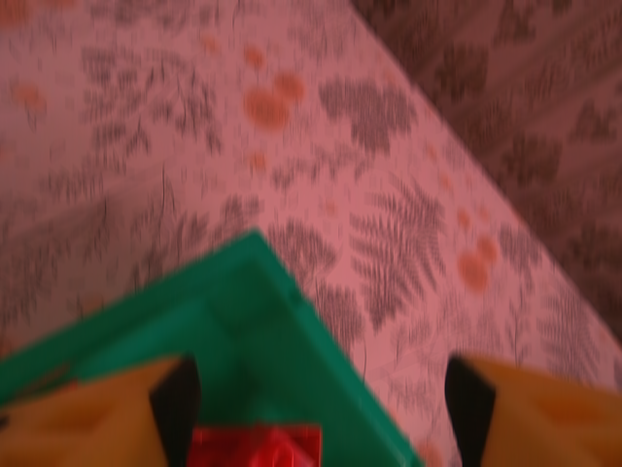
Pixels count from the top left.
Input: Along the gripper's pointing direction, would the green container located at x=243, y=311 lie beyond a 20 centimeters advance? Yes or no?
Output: no
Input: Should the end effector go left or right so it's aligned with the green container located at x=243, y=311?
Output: left
